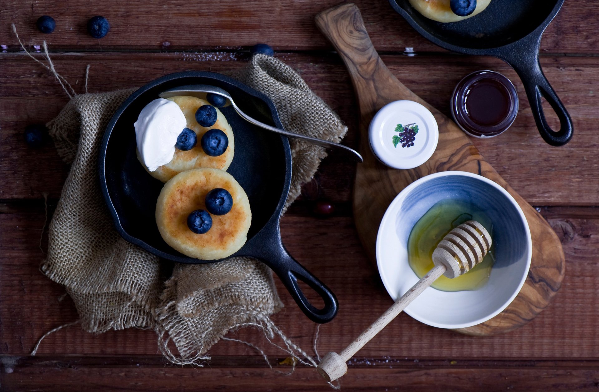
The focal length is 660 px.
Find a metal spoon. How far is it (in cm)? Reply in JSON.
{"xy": [245, 117], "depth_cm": 53.2}
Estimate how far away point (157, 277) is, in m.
0.546
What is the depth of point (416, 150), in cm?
55.0
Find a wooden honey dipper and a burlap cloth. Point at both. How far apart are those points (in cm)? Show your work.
Wooden honey dipper: at (445, 263), depth ≈ 52.7 cm
Burlap cloth: at (139, 272), depth ≈ 53.3 cm
Offset in the image plane ≈ 24.6 cm
Depth offset = 53.3 − 52.7 = 0.6 cm
Distance = √(offset in the image plane² + depth offset²) = √(24.6² + 0.6²) = 24.6 cm
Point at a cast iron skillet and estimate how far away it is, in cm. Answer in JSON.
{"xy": [246, 168], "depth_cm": 55.9}
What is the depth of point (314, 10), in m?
0.576
